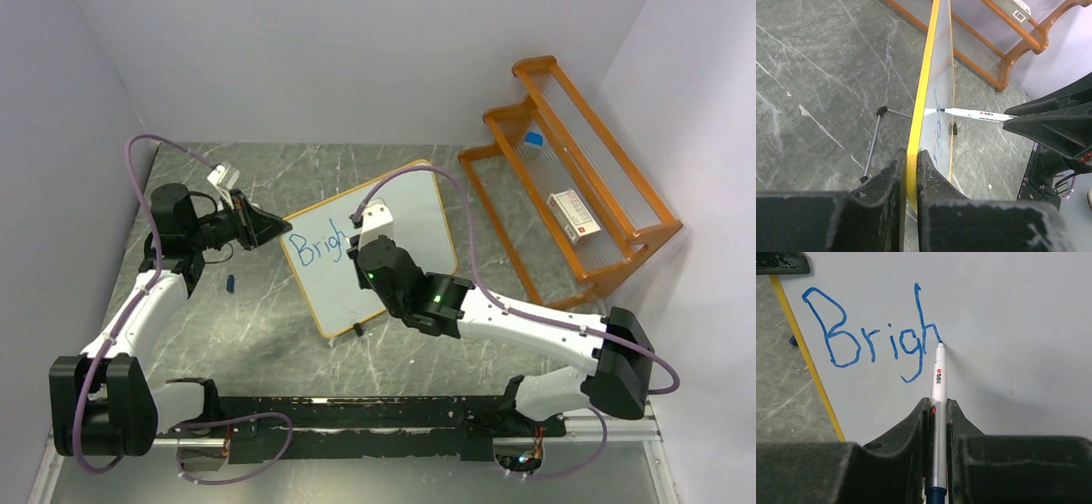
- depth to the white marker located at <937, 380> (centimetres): 16.0
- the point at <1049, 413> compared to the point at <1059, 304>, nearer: point at <1059, 304>
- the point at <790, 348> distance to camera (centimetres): 42.2
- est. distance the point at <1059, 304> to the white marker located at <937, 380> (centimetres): 12.2
